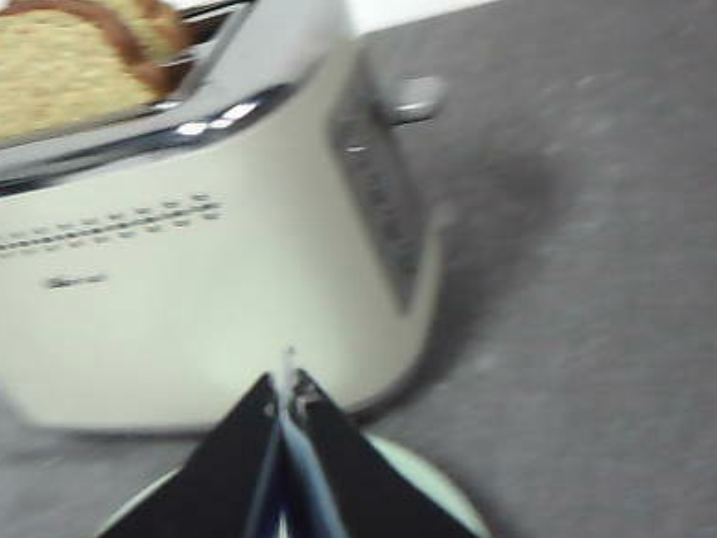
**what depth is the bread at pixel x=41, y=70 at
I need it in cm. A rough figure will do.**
34 cm

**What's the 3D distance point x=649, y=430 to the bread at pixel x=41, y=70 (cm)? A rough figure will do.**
30 cm

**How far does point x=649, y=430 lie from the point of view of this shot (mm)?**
362 mm

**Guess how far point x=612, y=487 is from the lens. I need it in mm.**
347 mm

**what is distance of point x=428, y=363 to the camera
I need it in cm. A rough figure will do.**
43 cm

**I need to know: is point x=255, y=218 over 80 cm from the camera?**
no

